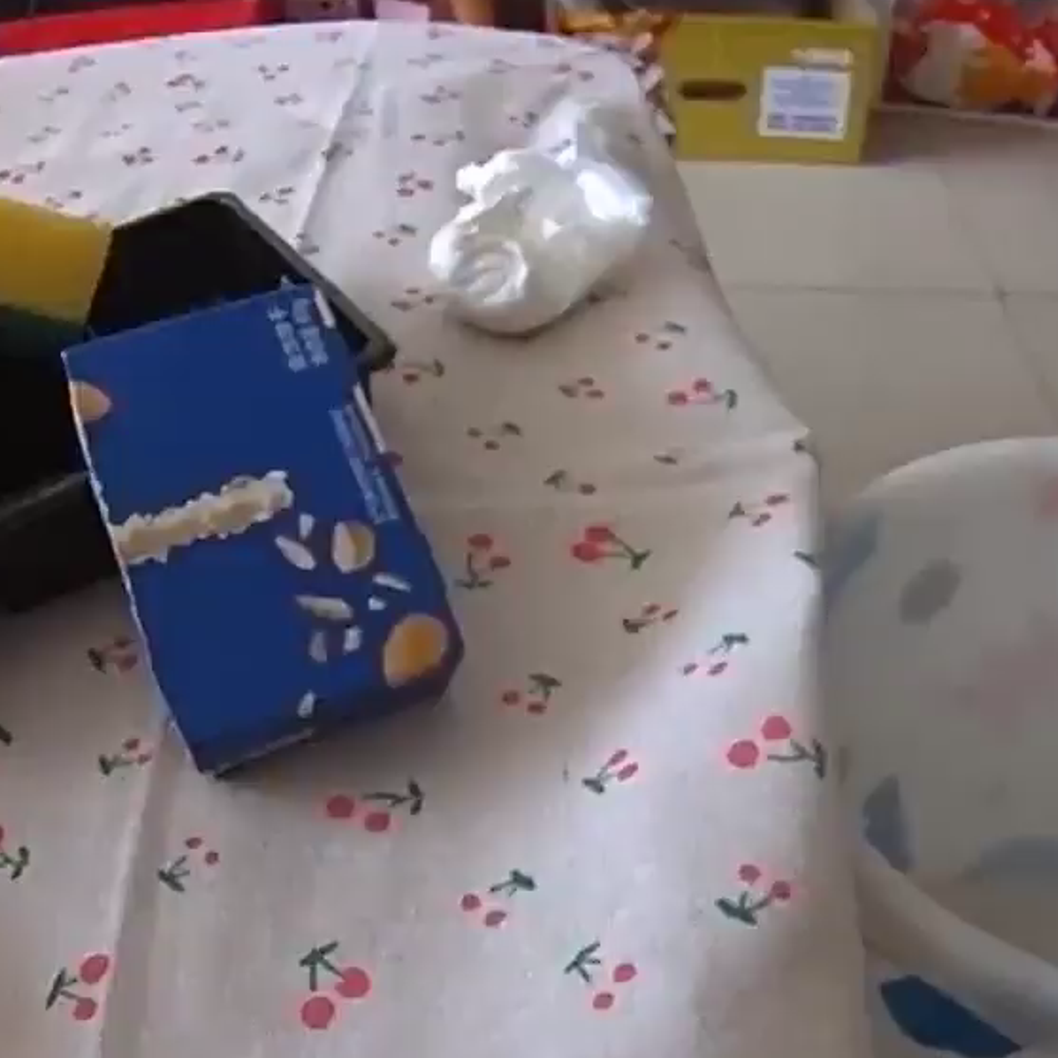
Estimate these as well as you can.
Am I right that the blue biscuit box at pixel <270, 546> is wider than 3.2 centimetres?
Yes
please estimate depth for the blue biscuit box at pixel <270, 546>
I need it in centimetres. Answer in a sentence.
The distance from the camera to the blue biscuit box at pixel <270, 546> is 26.1 centimetres.
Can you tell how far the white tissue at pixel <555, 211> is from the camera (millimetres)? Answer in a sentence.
Along the camera's viewing axis, the white tissue at pixel <555, 211> is 402 millimetres out.
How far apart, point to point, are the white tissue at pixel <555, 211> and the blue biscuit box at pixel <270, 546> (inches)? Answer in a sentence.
The real-world distance between the white tissue at pixel <555, 211> and the blue biscuit box at pixel <270, 546> is approximately 7.4 inches.
